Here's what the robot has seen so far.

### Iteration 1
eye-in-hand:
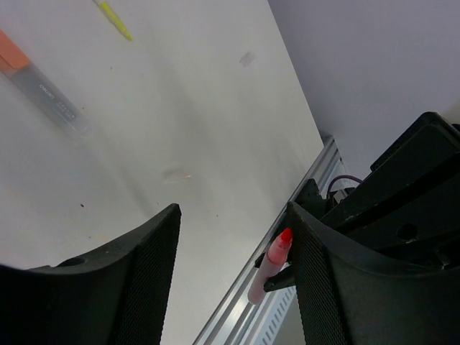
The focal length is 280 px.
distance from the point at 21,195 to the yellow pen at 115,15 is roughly 8.7 inches
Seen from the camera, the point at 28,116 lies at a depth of 9.5 inches.

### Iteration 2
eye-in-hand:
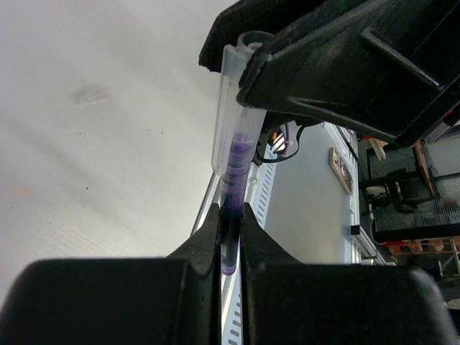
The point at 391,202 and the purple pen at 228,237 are 185.4 inches apart.
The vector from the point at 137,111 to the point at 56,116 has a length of 3.4 inches.
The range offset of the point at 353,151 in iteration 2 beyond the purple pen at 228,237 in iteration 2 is 36.5 inches.
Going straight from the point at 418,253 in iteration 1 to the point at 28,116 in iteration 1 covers 12.0 inches.
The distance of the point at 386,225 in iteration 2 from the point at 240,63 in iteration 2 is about 191.1 inches.
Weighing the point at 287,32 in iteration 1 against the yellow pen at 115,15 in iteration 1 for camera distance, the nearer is the yellow pen at 115,15 in iteration 1.
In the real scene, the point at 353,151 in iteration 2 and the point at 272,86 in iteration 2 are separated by 41.6 inches, point to point.
